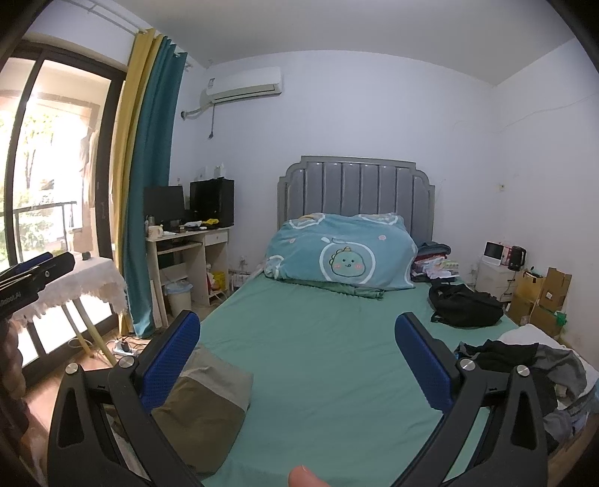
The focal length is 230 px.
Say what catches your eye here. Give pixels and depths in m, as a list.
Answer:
- folded teal cartoon blanket (343, 257): 1.273 m
- black bag (464, 304): 0.753 m

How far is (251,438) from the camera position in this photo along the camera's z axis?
14.29 inches

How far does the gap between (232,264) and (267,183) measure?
0.884m

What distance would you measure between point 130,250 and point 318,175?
5.317ft

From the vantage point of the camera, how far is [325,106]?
1848mm

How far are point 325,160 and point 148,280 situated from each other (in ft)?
5.607

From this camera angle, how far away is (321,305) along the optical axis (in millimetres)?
1060

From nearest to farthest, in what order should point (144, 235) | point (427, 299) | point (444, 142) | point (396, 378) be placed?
point (396, 378) → point (427, 299) → point (144, 235) → point (444, 142)

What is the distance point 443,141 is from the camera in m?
1.698

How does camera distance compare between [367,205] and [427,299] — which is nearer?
[427,299]

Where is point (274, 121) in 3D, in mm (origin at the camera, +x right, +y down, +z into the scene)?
(-240, -1200, 1954)

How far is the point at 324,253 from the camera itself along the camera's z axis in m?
1.316

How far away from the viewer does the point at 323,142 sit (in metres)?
1.914

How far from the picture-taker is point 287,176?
2001 mm

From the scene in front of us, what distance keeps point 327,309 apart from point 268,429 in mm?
663

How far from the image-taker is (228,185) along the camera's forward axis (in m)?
1.931

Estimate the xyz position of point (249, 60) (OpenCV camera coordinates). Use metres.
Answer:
(-0.542, -2.049, 1.863)

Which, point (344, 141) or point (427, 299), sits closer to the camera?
point (427, 299)
